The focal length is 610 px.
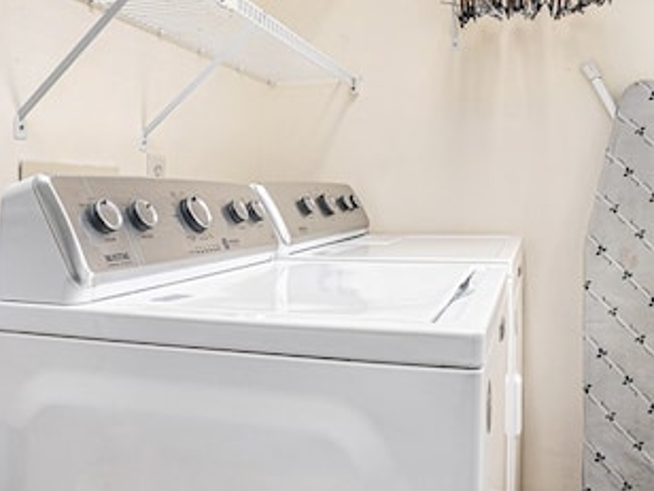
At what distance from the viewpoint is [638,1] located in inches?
81.1

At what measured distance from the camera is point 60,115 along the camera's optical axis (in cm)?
135

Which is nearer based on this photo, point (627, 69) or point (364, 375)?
point (364, 375)

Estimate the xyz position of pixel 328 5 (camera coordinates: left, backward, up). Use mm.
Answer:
(-8, -2403, 966)

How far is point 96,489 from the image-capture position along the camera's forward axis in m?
0.87

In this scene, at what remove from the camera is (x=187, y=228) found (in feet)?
3.91

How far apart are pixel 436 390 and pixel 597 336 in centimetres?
157

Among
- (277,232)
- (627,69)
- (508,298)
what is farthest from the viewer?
(627,69)

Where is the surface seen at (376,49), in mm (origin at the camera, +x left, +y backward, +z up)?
(-199, -2351, 768)

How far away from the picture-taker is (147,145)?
166 cm

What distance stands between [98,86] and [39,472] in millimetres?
906

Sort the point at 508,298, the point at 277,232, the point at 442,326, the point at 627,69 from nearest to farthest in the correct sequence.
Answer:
the point at 442,326
the point at 508,298
the point at 277,232
the point at 627,69

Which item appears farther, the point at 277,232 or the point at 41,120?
the point at 277,232

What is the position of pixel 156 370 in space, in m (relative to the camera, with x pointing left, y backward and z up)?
(0.22, -0.84, -0.16)

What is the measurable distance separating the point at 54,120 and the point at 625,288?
178 centimetres

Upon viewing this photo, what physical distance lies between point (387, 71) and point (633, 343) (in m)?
1.31

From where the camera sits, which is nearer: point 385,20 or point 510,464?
point 510,464

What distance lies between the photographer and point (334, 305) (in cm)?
91

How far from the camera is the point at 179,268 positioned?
3.70ft

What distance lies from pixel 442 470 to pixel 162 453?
0.37 m

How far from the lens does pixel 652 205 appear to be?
6.59 feet

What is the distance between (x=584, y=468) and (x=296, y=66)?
1.70 metres

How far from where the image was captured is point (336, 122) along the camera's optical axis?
2.41m
